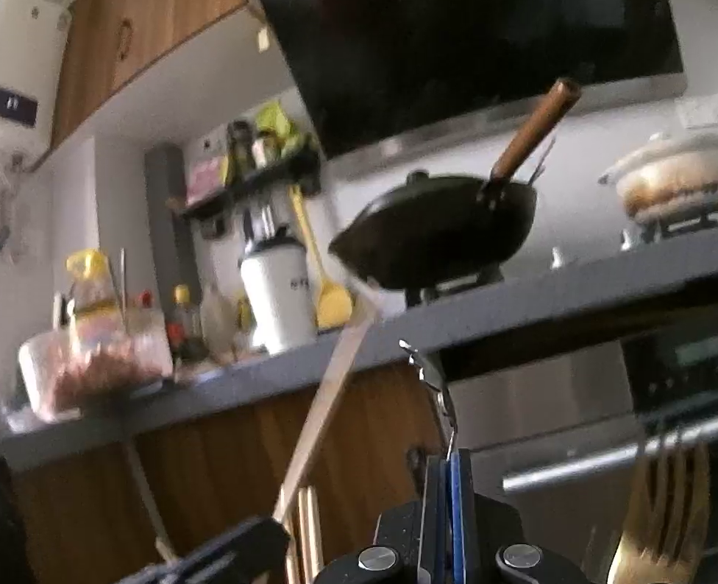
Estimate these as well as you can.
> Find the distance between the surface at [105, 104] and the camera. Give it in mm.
It's 983 mm away.
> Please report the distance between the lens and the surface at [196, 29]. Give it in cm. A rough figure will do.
87 cm or so.
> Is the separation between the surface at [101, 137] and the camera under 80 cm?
No
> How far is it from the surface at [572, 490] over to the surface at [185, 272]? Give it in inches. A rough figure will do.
roughly 44 in
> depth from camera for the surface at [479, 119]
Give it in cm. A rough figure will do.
That's 97 cm.
